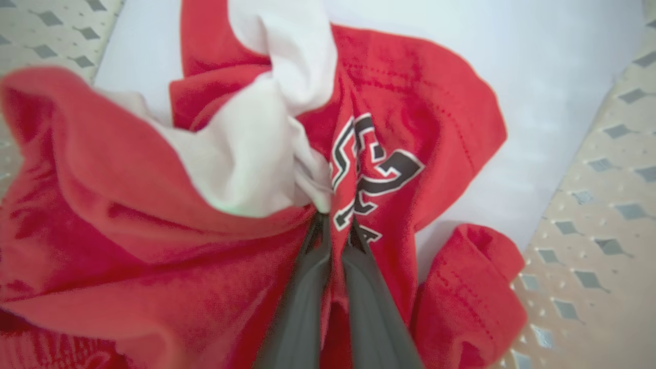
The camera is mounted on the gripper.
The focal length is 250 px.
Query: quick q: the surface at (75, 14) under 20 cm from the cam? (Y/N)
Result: Y
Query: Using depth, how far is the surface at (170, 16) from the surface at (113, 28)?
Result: 3.1 cm
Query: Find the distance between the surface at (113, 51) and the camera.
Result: 11.6 cm
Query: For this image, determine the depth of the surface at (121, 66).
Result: 11.8 cm
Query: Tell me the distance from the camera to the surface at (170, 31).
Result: 11.2 cm
